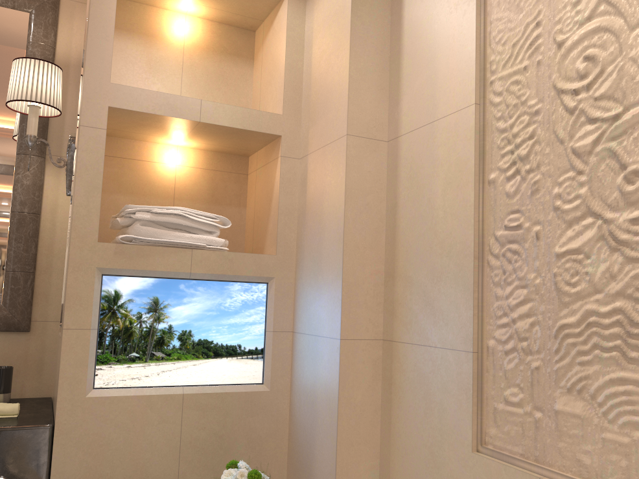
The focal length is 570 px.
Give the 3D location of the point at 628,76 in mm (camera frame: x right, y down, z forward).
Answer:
(606, -320, 1126)

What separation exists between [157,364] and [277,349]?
417 millimetres

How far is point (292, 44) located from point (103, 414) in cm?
145

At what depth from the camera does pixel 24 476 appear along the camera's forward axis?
66.0 inches

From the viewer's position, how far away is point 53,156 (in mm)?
2238

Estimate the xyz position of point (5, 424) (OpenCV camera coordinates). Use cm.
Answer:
(-92, 54, 169)

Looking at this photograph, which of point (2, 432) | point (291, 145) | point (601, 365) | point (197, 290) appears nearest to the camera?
point (601, 365)

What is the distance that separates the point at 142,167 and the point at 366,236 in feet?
3.27

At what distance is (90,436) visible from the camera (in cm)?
176

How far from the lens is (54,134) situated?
225 centimetres

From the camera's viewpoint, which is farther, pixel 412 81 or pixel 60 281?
pixel 60 281

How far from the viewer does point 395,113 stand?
1.85 metres

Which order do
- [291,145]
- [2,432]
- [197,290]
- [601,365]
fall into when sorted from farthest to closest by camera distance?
[291,145]
[197,290]
[2,432]
[601,365]

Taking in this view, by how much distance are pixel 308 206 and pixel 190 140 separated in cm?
57

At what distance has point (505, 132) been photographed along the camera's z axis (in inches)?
56.0

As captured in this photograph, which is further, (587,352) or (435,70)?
(435,70)

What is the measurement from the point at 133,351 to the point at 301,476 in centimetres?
69

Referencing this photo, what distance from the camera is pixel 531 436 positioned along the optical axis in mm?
1269

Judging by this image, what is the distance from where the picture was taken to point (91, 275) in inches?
71.0

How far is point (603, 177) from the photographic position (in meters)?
1.16

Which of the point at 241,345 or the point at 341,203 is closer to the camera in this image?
the point at 341,203

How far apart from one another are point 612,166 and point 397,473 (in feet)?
3.43

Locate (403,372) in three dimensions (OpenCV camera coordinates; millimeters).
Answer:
(247, 392, 1689)
